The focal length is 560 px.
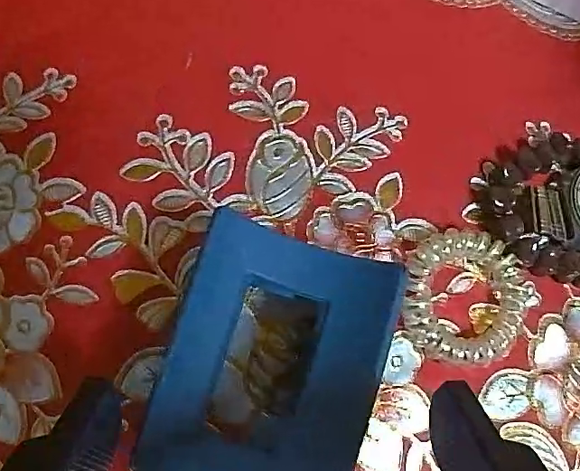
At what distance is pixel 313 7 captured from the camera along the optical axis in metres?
0.18

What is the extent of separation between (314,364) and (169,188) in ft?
0.21

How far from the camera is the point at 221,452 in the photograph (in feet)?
0.38

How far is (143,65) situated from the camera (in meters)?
0.16

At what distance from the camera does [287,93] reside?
6.63 inches

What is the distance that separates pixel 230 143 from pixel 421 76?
0.07m

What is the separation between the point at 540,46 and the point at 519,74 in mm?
21

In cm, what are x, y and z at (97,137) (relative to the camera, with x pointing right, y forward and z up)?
(-5.6, 15.4, 2.9)

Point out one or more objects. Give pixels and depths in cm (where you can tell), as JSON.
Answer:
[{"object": "blue box", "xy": [272, 366], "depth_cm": 14.7}, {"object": "brown bead bracelet", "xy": [498, 199]}, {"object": "gold ring-shaped bracelet", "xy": [466, 298]}]

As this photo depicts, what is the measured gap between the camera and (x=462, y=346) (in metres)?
0.16

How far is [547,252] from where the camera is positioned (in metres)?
0.17

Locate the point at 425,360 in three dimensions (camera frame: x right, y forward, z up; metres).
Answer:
(0.039, 0.156, -0.036)

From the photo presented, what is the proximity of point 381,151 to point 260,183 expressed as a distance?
1.57 inches

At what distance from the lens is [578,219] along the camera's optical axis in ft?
0.55

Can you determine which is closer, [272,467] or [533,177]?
[272,467]

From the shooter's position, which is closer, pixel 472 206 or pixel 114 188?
pixel 114 188

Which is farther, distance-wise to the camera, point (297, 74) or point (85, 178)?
point (297, 74)

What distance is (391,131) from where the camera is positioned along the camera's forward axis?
0.564 feet
